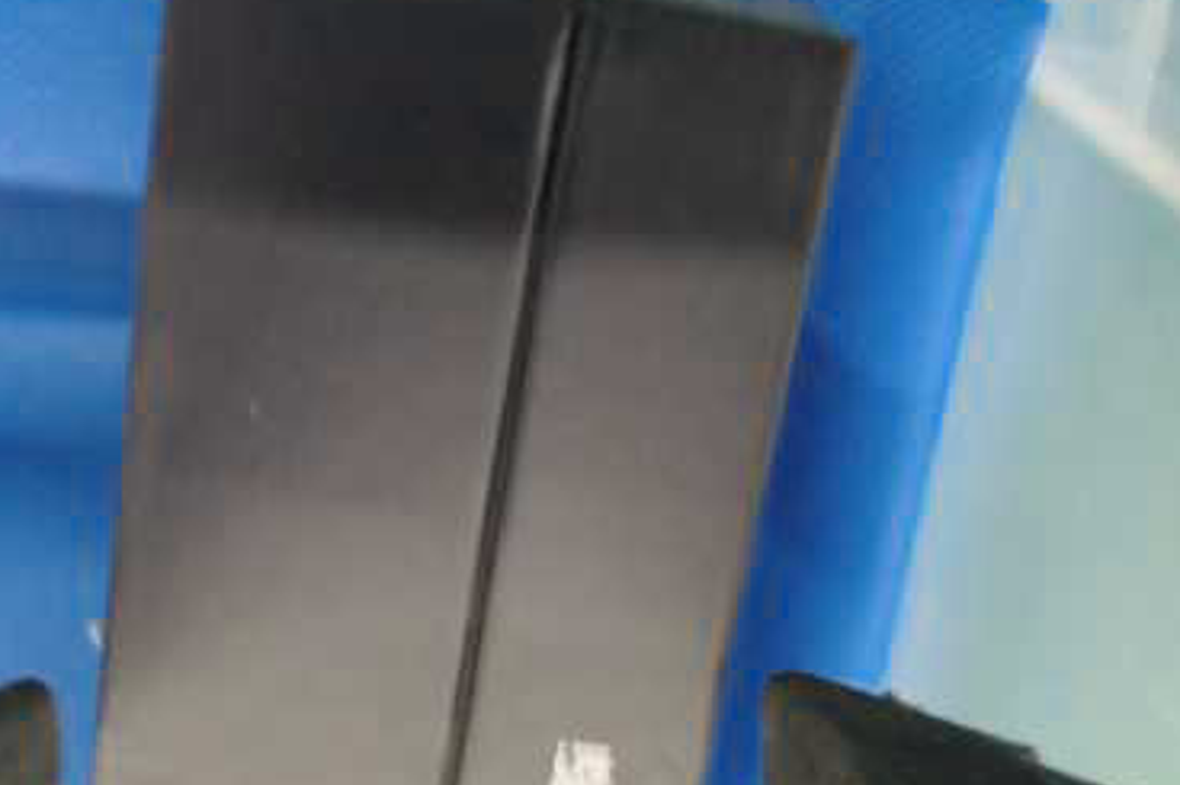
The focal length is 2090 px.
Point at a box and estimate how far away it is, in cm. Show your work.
Location: (463, 491)
Endpoints: (113, 612), (719, 675)
Span in pixels = sqrt((719 - 113)^2 + (675 - 612)^2) = 609 px
Actual span ≈ 5.1 cm
Distance = focal length * actual span / span in pixels = 2090 * 5.1 / 609 = 17.5 cm
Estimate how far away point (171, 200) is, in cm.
16.3
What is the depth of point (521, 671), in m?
0.17
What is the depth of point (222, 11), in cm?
15.7
